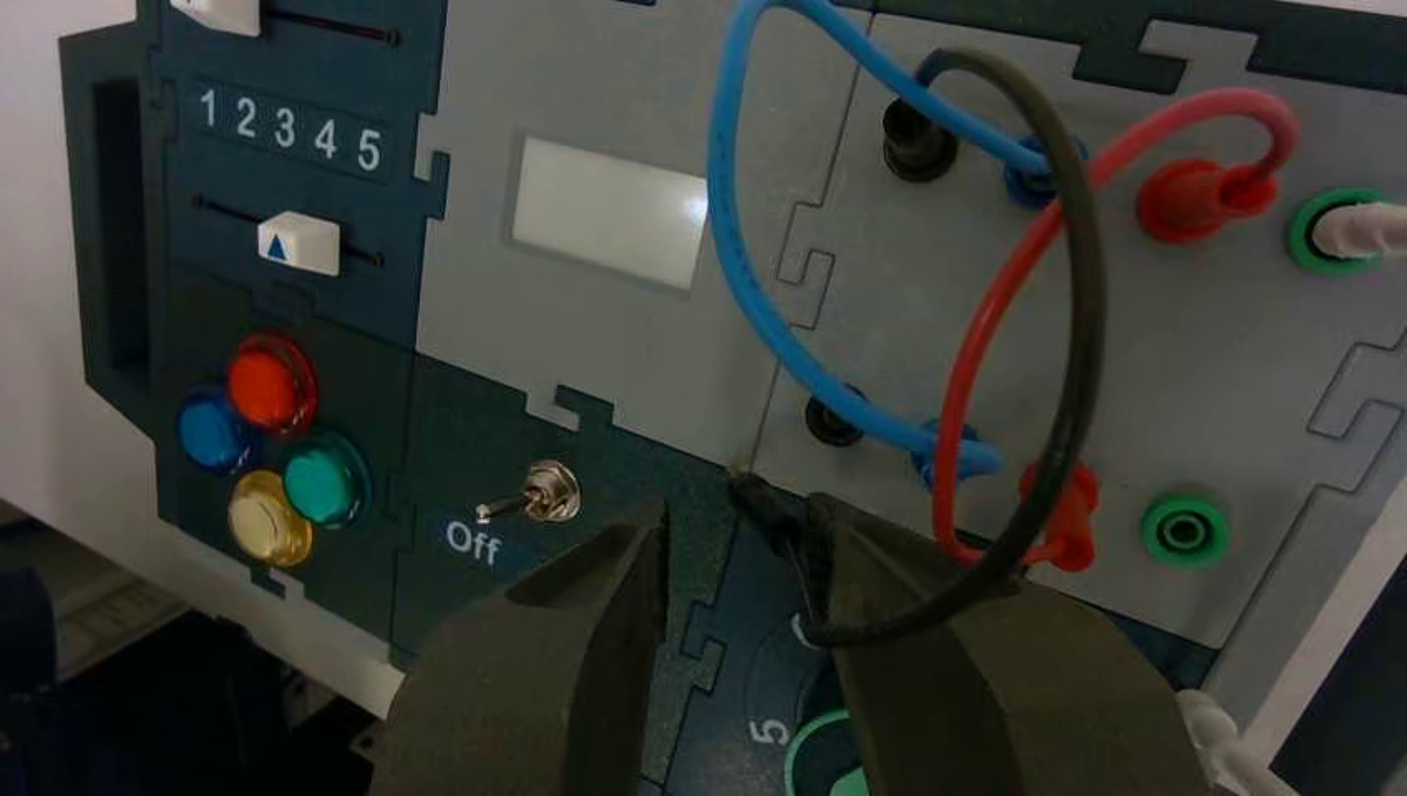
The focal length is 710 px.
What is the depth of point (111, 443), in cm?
40.5
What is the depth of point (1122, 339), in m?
0.129
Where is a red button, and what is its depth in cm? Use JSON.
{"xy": [271, 372], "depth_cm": 20.5}
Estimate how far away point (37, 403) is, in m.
0.424
